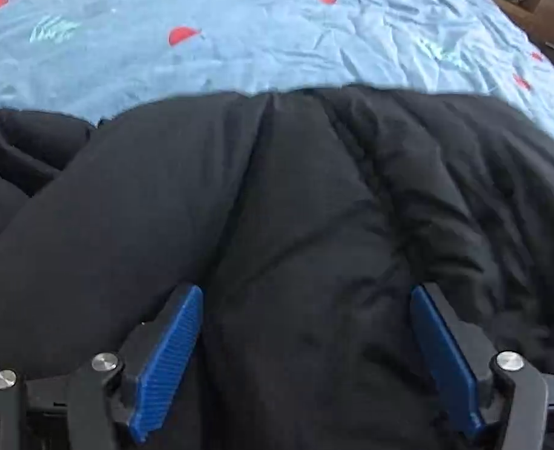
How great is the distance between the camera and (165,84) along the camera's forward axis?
325 mm

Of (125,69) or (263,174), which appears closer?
(263,174)

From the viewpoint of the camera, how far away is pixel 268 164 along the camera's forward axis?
0.144m

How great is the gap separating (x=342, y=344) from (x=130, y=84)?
0.310 meters

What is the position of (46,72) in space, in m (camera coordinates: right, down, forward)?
(-0.242, -0.148, 0.307)

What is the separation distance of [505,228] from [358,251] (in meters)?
0.070

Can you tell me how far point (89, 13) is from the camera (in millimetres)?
377

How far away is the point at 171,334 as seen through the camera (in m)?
0.091

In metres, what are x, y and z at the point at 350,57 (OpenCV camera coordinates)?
(0.090, -0.207, 0.421)

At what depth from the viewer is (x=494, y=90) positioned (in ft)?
1.472

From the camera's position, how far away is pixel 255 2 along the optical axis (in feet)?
1.499

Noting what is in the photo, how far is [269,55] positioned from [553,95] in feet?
1.717

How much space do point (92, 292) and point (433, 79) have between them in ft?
1.540

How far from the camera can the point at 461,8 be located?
612 millimetres

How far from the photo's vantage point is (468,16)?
1.960 ft

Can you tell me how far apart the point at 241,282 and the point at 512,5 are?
1.691 metres

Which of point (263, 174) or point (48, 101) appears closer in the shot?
point (263, 174)

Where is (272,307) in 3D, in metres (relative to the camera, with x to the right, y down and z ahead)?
(-0.002, 0.026, 0.115)

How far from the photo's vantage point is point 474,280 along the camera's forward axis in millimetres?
122

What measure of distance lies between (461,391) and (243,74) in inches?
13.98

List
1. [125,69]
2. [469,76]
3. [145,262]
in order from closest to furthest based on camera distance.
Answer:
[145,262]
[125,69]
[469,76]

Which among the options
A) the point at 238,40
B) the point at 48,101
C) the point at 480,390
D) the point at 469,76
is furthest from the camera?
the point at 469,76

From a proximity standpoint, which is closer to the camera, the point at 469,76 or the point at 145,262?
the point at 145,262
